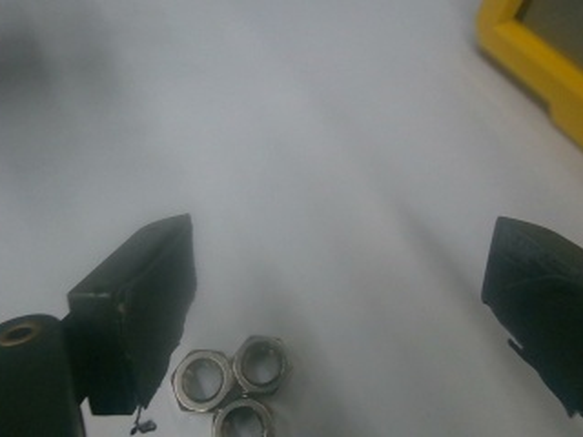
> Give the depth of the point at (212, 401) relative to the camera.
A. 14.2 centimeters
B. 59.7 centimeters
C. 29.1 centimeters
A
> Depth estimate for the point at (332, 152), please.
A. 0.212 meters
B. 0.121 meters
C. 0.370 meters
A
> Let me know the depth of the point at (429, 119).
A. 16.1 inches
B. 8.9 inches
B
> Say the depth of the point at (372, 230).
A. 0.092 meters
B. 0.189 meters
B
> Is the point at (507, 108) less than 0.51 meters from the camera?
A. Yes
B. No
A
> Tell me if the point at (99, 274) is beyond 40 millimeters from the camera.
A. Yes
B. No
A
